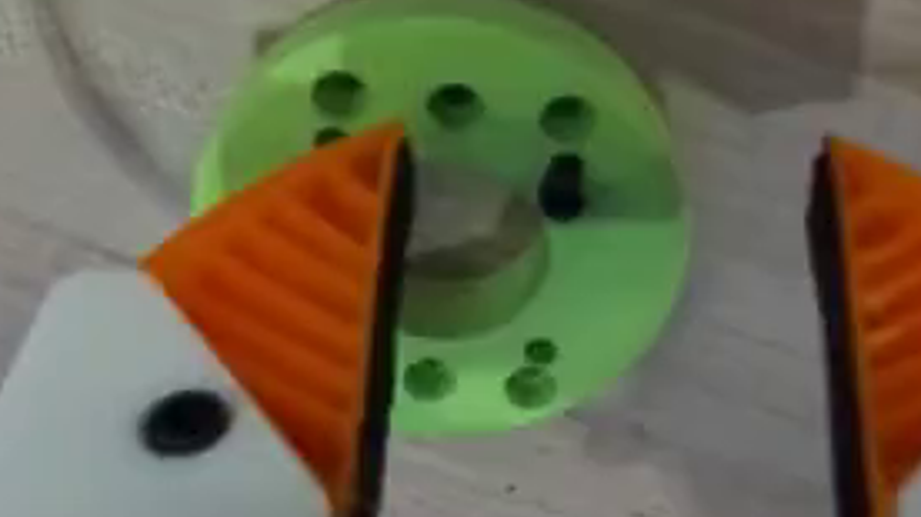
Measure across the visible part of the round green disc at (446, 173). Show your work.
True size ≈ 8.7 cm
Endpoints: (307, 20), (623, 368)
Size in pixels = √((623 − 307)² + (368 − 20)²) = 470 px
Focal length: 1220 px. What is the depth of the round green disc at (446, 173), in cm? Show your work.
Depth = focal length × true size ÷ size in pixels = 1220 × 8.7 ÷ 470 = 22.6 cm
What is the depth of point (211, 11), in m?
0.217
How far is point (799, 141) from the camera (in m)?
0.231
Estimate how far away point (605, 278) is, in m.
0.219
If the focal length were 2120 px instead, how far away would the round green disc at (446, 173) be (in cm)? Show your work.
Depth = focal length × true size ÷ size in pixels = 2120 × 8.7 ÷ 470 = 39.2 cm
